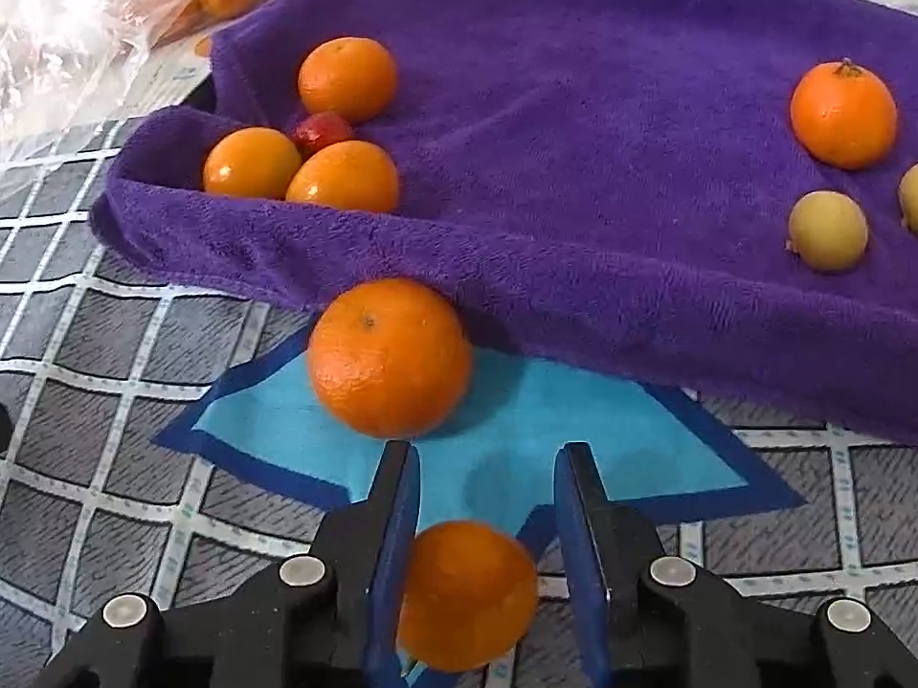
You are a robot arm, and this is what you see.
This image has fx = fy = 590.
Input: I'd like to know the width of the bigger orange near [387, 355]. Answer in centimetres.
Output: 4.0
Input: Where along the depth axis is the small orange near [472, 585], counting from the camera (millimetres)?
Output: 101
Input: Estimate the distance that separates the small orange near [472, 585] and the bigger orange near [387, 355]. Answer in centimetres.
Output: 5.4
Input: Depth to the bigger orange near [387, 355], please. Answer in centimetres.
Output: 13.1
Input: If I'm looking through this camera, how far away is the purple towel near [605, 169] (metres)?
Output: 0.194
